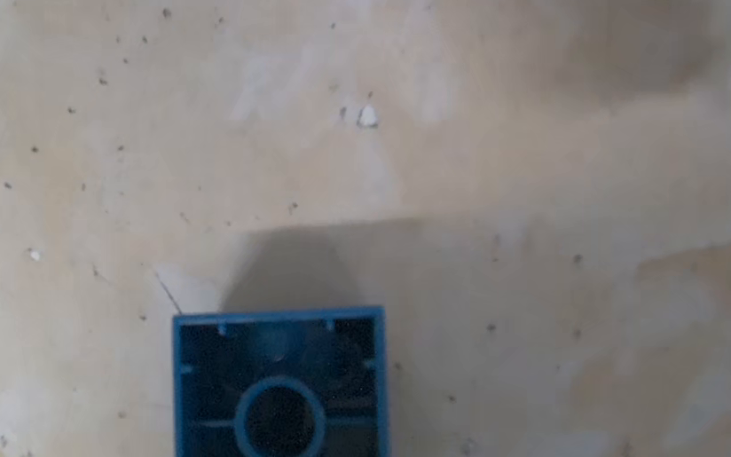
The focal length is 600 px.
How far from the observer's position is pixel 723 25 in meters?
0.12

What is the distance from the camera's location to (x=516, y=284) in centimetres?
11.0

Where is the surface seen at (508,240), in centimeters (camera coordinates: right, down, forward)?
(2.3, 0.3, 11.2)

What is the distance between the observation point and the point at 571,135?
11.5 cm

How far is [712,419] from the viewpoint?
0.351ft

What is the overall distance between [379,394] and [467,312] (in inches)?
1.06

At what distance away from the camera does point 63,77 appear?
115 millimetres

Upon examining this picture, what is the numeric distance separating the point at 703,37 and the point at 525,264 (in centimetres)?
4.5

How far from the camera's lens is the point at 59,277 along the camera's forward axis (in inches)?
4.24

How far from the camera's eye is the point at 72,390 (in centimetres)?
10.3

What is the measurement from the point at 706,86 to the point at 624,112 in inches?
0.52

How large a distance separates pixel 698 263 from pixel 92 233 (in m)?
0.11

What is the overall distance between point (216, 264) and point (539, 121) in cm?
6.1

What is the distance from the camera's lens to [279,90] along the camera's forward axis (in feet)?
0.38

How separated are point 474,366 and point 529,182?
31 millimetres

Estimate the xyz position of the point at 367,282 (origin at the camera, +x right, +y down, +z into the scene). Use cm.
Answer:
(0.0, 0.9, 10.9)

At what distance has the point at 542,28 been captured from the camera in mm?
119

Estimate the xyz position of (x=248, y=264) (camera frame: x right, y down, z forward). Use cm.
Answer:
(-2.2, 0.6, 10.9)
